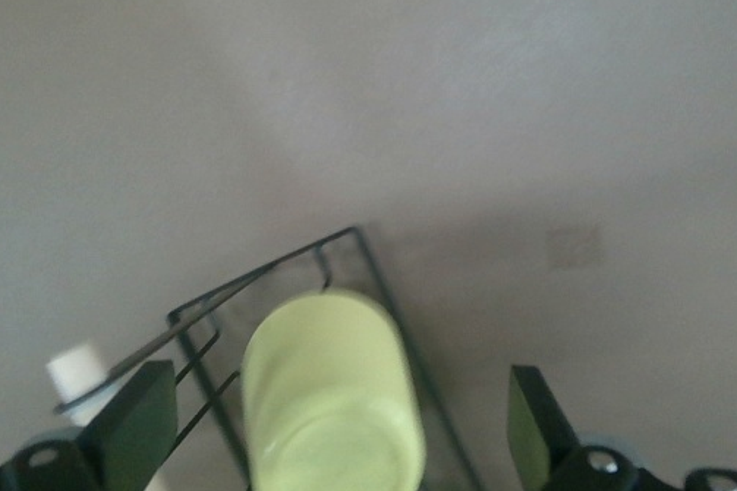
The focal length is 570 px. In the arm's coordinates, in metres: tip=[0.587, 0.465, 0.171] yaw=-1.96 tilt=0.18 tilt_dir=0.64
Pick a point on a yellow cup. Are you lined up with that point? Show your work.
Yellow cup: pixel (337, 450)
Going straight down, the gripper lands at: (379, 317)
Error right in the image ≈ -0.007 m
Error up in the image ≈ -0.032 m
Image right, in the arm's axes = (cos(yaw), sin(yaw)) = (cos(-1.96), sin(-1.96)) = (-0.379, -0.925)
Image up, in the arm's axes = (-sin(yaw), cos(yaw)) = (0.925, -0.379)
Move = error right × image right + error up × image up = -0.007 × (-0.379, -0.925) + (-0.032) × (0.925, -0.379) = (-0.027, 0.019) m
Target = tip + move = (0.587, 0.465) + (-0.027, 0.019) = (0.560, 0.484) m
Distance to move = √((-0.027)² + 0.019²) = 0.033 m
Lined up (within 0.02 m)? 0.033 ≥ 0.02, so no
